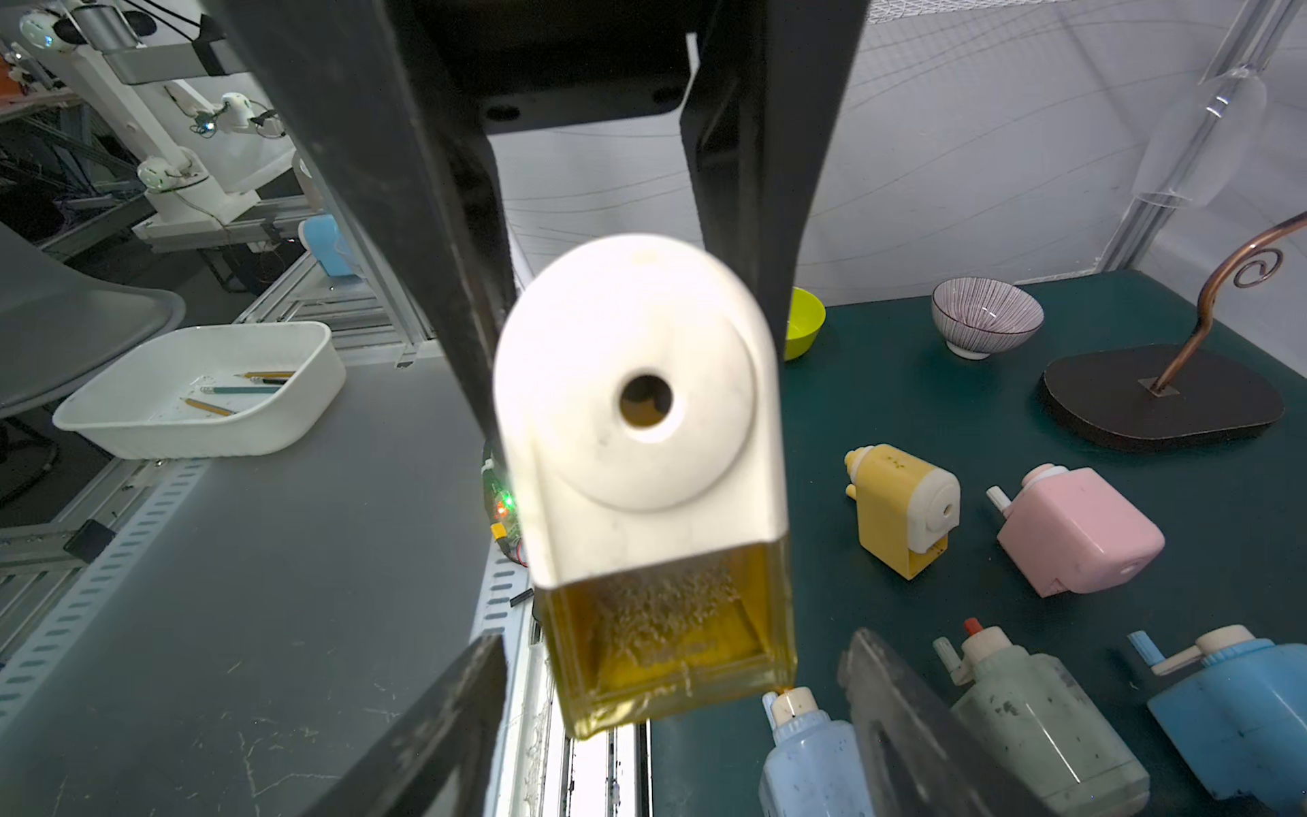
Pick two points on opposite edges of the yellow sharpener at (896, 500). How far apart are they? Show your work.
True size ≈ 8.8 cm
Endpoints: (872, 554), (916, 457)
Size in the image = √((916 − 872)² + (554 − 457)²) = 107 px
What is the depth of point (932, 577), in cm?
38.2
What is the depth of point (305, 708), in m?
0.328
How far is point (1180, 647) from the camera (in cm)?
33.7
